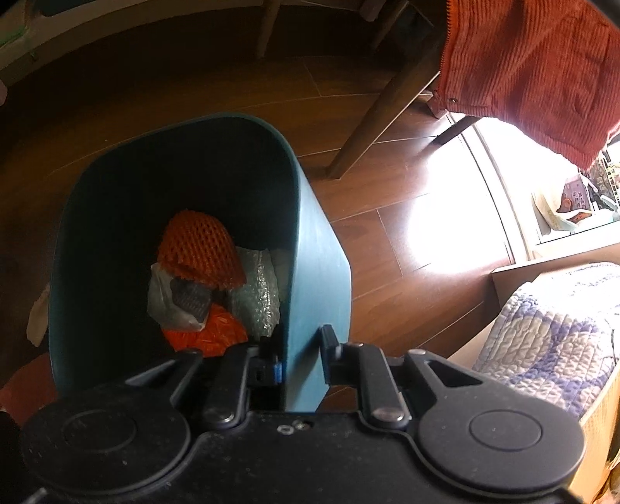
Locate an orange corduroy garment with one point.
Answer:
(530, 65)

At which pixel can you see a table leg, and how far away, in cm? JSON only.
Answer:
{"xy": [384, 104], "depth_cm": 28.9}

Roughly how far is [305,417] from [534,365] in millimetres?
272

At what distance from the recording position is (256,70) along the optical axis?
1.906 ft

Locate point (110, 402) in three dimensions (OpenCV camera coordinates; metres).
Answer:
(-0.048, 0.033, 0.052)

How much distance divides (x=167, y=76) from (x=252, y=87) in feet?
0.72

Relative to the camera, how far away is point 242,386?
0.224ft

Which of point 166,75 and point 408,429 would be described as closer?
point 408,429

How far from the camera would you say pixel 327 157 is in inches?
23.18

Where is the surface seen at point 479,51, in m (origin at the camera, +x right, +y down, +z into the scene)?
(0.142, -0.175, 0.150)

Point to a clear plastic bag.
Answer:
[166, 298]

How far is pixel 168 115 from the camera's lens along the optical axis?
512 mm

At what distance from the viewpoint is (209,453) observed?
4.4cm

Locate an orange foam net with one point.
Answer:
(199, 248)

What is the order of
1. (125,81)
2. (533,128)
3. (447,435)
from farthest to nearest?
(125,81)
(533,128)
(447,435)

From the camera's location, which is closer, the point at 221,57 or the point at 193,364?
the point at 193,364

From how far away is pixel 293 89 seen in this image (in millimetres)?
597

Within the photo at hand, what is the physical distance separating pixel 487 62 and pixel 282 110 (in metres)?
0.51

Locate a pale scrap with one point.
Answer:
[38,317]

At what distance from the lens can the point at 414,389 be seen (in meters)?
0.07

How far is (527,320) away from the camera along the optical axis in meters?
0.24

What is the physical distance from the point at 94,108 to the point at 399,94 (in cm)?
66.3
